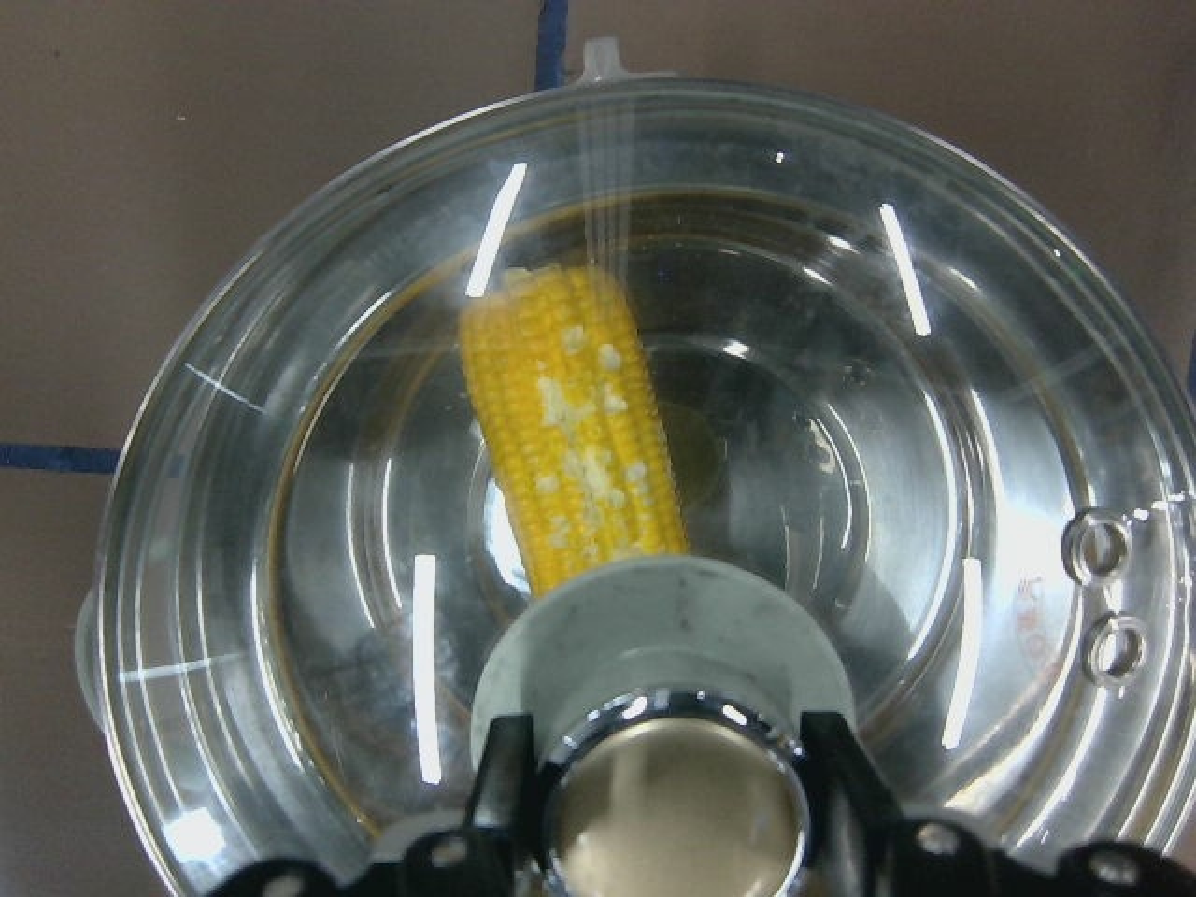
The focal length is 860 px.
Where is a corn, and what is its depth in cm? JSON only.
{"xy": [570, 438], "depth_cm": 23.5}
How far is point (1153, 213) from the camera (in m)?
0.299
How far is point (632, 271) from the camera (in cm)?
23.8
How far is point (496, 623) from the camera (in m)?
0.288
